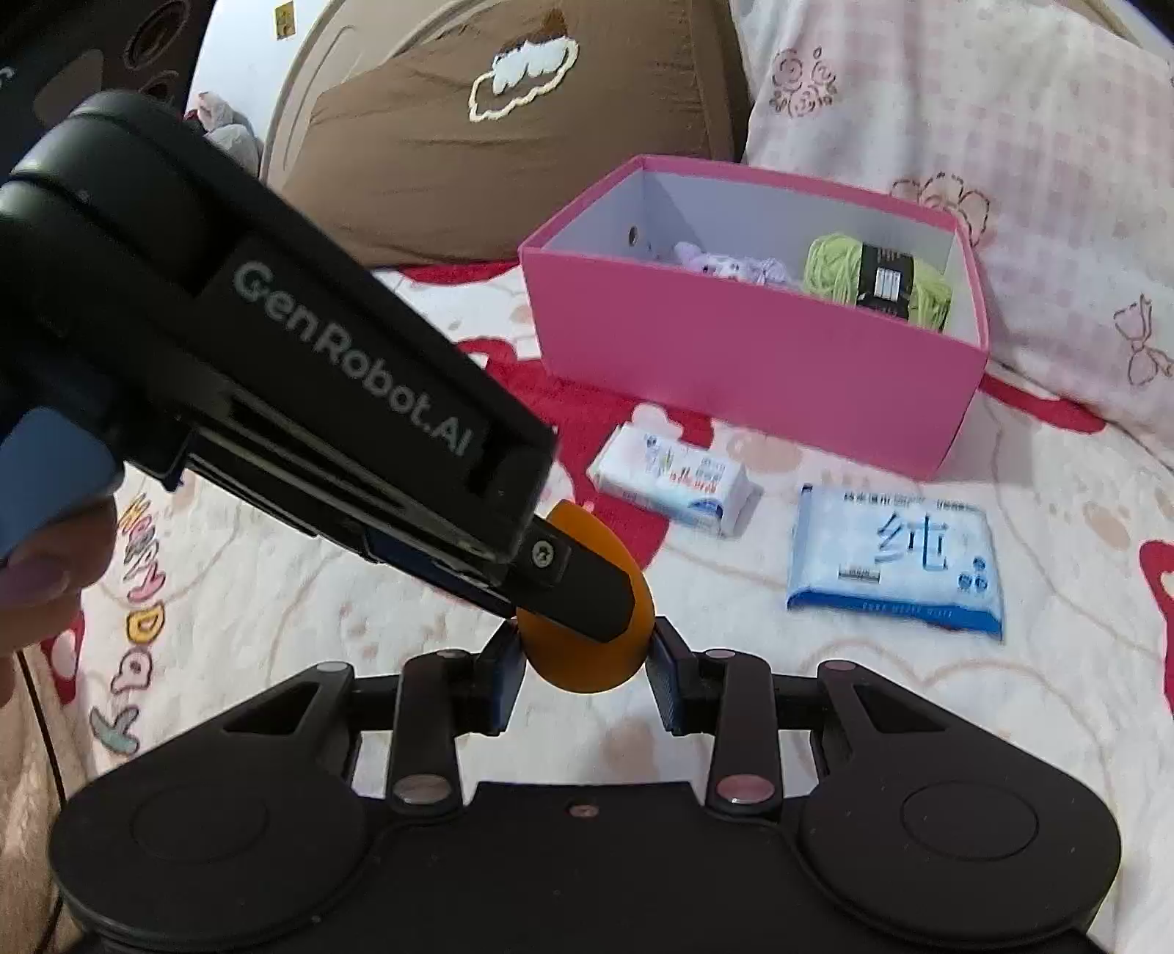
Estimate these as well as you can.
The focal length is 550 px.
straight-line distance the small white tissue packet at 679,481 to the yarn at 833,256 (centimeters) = 22.9
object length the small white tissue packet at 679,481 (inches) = 3.5
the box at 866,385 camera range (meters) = 0.272
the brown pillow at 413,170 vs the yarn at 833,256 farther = brown pillow
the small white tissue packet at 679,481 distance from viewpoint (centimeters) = 30.1
